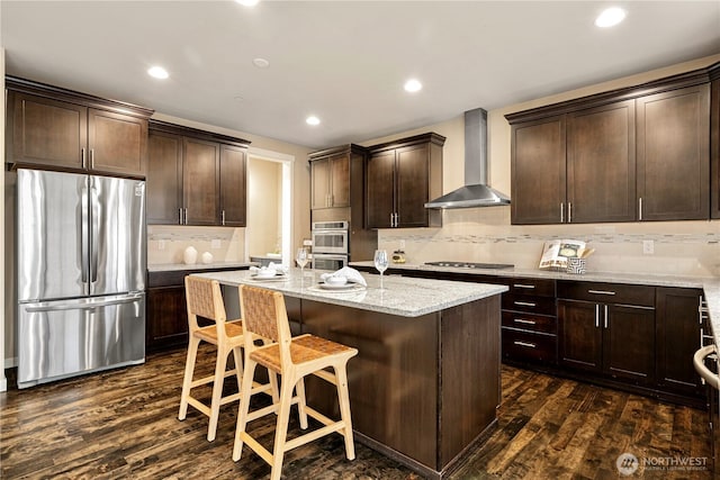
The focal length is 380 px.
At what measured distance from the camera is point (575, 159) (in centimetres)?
350

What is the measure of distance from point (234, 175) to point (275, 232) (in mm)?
2925

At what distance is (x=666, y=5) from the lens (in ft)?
7.75

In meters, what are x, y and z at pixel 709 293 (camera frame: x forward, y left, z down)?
(2.19, -2.01, 0.31)

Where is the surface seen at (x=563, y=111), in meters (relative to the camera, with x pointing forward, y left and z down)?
(3.56, -1.90, -1.20)

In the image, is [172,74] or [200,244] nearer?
[172,74]

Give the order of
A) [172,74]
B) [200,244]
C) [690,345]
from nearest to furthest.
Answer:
[690,345] < [172,74] < [200,244]

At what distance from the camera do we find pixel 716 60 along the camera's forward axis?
9.93 ft

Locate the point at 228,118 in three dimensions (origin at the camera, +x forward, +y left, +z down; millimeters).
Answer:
(4613, 1591, -1475)

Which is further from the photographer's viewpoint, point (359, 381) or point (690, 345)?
point (690, 345)

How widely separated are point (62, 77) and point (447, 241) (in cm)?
427

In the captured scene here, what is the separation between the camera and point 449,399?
6.46ft

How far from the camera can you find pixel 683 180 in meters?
2.98

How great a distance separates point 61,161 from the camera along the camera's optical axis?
3.32 meters

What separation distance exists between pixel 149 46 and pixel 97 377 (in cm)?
281

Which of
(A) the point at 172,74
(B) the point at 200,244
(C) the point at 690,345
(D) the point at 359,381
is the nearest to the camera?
(D) the point at 359,381

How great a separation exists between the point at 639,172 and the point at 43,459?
4.57m

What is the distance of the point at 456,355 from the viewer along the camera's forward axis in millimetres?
2006

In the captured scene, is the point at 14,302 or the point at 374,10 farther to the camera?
the point at 14,302

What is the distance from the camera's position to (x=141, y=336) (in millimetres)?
3691

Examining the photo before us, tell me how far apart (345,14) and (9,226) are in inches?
140

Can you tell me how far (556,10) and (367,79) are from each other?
158 cm

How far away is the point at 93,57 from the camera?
3.03 meters
